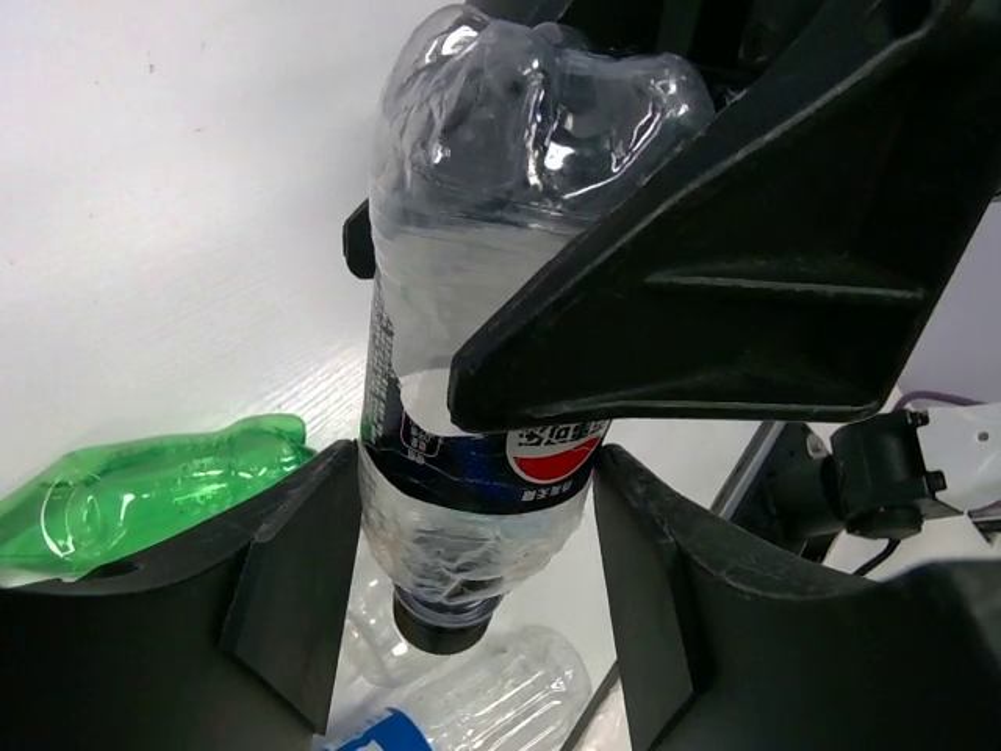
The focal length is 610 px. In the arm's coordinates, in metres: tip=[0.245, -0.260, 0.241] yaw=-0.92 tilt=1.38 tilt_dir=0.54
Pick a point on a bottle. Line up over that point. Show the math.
Bottle: pixel (516, 695)
Where the gripper would land: (480, 451)
Error right in the image ≈ 0.143 m
Error up in the image ≈ -0.058 m
Image right, in the arm's axes = (cos(yaw), sin(yaw)) = (cos(-0.92), sin(-0.92)) = (0.606, -0.796)
Image up, in the arm's axes = (-sin(yaw), cos(yaw)) = (0.796, 0.606)
Move = error right × image right + error up × image up = 0.143 × (0.606, -0.796) + (-0.058) × (0.796, 0.606) = (0.040, -0.149) m
Goal = tip + move = (0.245, -0.260) + (0.040, -0.149) = (0.285, -0.409) m
Distance to move = √(0.040² + (-0.149)²) = 0.154 m
Lined up already (within 0.02 m)? 0.154 ≥ 0.02, so no
